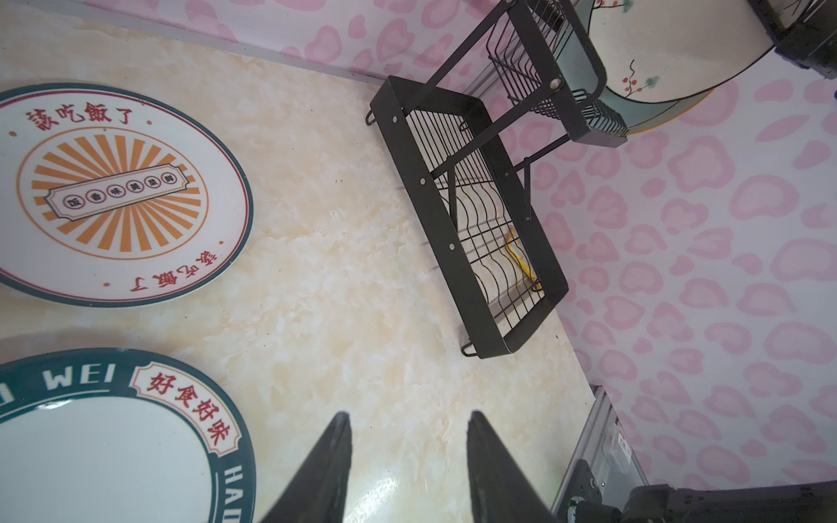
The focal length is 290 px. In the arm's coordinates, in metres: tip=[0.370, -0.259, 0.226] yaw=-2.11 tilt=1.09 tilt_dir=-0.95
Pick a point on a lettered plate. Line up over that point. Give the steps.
Lettered plate: at (103, 452)
Where the gripper would land: (252, 429)
Offset right in the picture ≈ -0.083 m
Offset up in the picture ≈ -0.012 m
Picture right, in the arm's axes = (cos(yaw), sin(yaw)) = (cos(-2.11), sin(-2.11)) = (-0.513, -0.858)
Picture up, in the arm's axes = (-sin(yaw), cos(yaw)) = (0.858, -0.513)
Move = offset right × picture right + offset up × picture up = -0.083 × (-0.513, -0.858) + (-0.012) × (0.858, -0.513) = (0.032, 0.077) m
New position = tip + move = (0.370, -0.259) + (0.032, 0.077) = (0.402, -0.182) m
Distance to move = √(0.032² + 0.077²) = 0.083 m
Lined up to begin with (within 0.02 m)? 0.083 ≥ 0.02, so no
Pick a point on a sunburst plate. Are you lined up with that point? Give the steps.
Sunburst plate: at (113, 194)
Where the gripper would land: (252, 429)
Offset right in the picture ≈ -0.137 m
Offset up in the picture ≈ 0.158 m
Picture right, in the arm's axes = (cos(yaw), sin(yaw)) = (cos(-2.11), sin(-2.11)) = (-0.513, -0.858)
Picture up, in the arm's axes = (-sin(yaw), cos(yaw)) = (0.858, -0.513)
Move = offset right × picture right + offset up × picture up = -0.137 × (-0.513, -0.858) + 0.158 × (0.858, -0.513) = (0.206, 0.036) m
New position = tip + move = (0.370, -0.259) + (0.206, 0.036) = (0.576, -0.223) m
Distance to move = √(0.206² + 0.036²) = 0.209 m
Lined up (within 0.02 m)? 0.209 ≥ 0.02, so no
